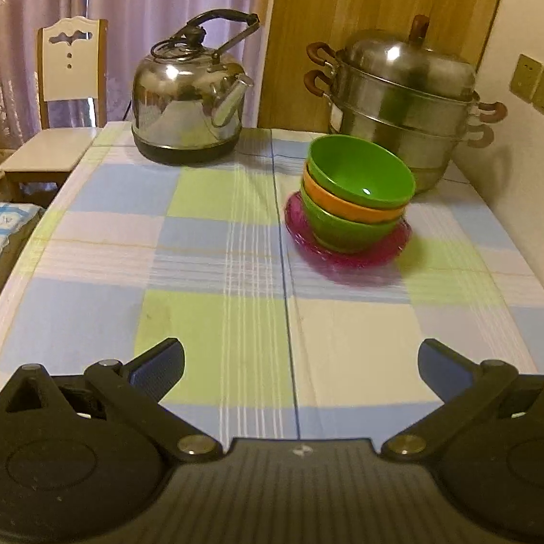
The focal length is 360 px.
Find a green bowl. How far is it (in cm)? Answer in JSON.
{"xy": [357, 170], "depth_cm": 52.4}
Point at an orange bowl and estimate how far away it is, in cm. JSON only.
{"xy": [349, 211], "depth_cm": 42.8}
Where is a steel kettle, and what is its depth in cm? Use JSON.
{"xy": [189, 90], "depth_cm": 55.2}
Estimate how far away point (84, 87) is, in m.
1.291
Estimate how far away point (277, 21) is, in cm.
63.8
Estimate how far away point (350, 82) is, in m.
0.574
